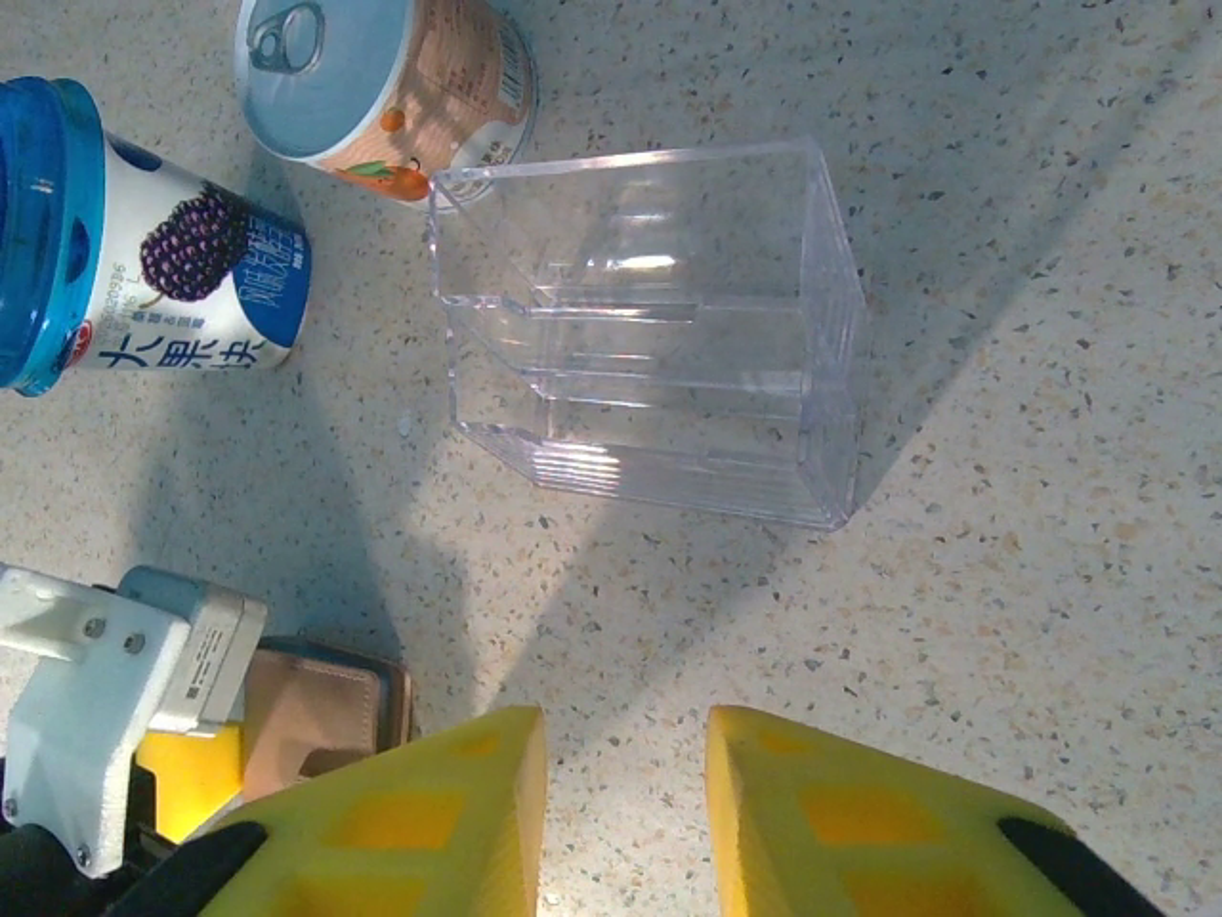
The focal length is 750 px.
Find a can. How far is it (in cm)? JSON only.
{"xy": [384, 94], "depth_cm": 20.7}
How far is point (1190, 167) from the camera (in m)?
0.168
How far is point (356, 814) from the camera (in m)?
0.069
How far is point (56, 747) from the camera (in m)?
0.197
